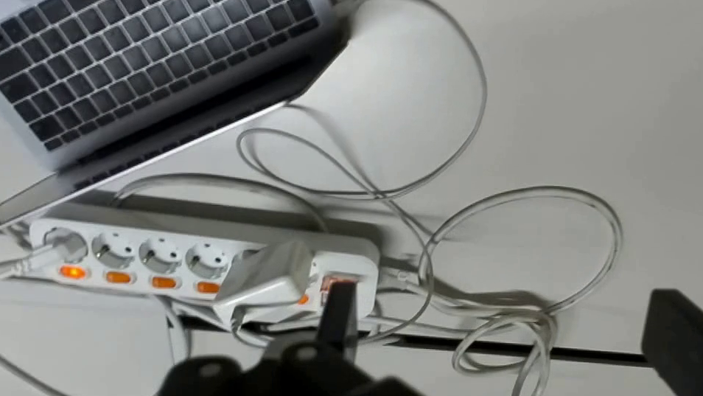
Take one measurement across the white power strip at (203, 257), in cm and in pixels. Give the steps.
Physical span ≈ 7.9 cm
Endpoints: (198, 299), (208, 219)
Span in pixels = √((208 − 198)² + (299 − 219)²) = 81 px
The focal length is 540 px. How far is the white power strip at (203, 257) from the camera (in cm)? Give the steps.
Distance = focal length × physical span ÷ span in pixels = 540 × 7.9 ÷ 81 = 52.7 cm
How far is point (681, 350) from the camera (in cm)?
14.0
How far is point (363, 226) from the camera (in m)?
0.540
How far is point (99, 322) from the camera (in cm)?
60.3
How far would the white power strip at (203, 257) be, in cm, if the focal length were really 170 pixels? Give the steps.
Distance = focal length × physical span ÷ span in pixels = 170 × 7.9 ÷ 81 = 16.6 cm
